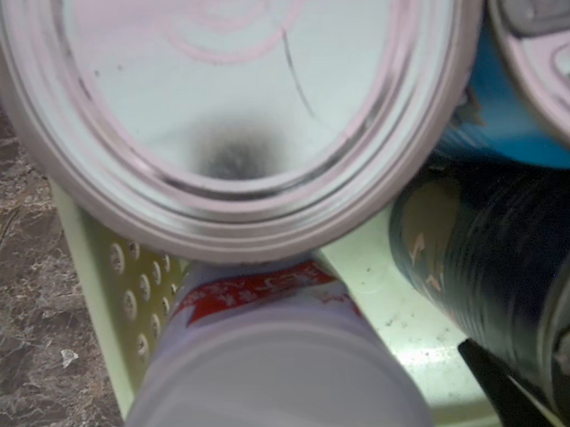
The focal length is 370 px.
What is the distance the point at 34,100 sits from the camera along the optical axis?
0.208 feet

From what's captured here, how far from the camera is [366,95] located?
0.228 ft

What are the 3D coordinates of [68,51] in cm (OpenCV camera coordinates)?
(-3.7, -2.5, 6.4)

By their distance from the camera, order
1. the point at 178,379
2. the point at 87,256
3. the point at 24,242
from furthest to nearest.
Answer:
the point at 24,242 → the point at 87,256 → the point at 178,379

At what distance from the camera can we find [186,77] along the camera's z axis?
67 millimetres

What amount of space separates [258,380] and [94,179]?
4.5 centimetres

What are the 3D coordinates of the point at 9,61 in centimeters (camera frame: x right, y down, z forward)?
(-4.6, -2.3, 6.2)

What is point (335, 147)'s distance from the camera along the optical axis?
0.070m

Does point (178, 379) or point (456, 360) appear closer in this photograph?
point (178, 379)

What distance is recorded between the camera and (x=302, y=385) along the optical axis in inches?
2.61

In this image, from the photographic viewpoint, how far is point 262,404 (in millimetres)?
65

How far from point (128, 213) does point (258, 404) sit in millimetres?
41

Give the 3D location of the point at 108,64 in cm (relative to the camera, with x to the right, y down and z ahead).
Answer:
(-3.0, -2.4, 6.5)

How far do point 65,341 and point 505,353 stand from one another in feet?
0.640

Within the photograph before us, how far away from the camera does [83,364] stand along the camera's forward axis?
0.606 feet

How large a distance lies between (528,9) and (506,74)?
0.033 feet

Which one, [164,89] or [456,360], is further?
[456,360]

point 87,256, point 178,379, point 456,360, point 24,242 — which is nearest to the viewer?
point 178,379

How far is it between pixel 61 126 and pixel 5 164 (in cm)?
13.6

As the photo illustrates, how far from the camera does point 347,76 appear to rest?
6.9cm

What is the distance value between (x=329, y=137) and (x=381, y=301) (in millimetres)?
144

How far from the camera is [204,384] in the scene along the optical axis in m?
0.065

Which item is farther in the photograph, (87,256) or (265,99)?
(87,256)
